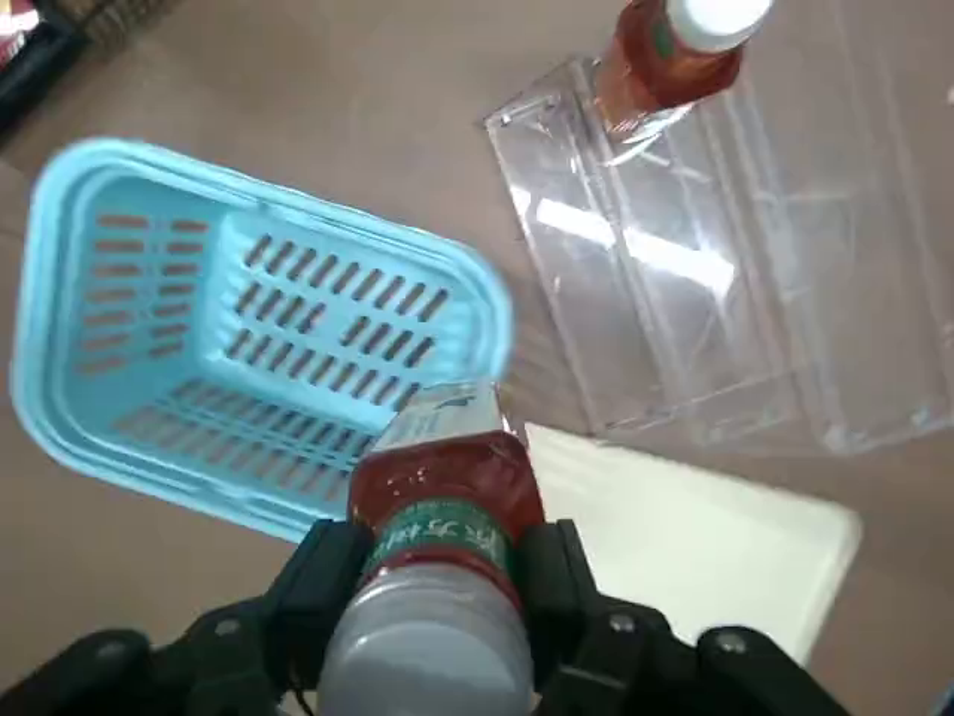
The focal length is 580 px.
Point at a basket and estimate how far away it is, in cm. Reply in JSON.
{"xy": [227, 328], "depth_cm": 56.3}
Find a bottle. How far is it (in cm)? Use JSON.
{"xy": [674, 52], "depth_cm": 27.0}
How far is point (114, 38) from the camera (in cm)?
51.6
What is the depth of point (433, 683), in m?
0.10
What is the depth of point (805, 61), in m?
0.48
